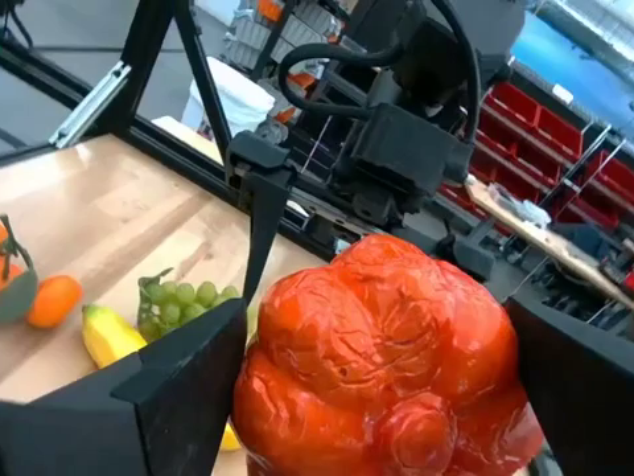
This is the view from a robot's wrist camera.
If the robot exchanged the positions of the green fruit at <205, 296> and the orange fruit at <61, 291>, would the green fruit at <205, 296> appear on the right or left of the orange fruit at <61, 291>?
Left
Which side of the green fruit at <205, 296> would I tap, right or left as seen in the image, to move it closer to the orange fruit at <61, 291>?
Right
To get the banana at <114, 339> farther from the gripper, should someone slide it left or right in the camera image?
Left
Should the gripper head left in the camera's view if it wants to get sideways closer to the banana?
Yes
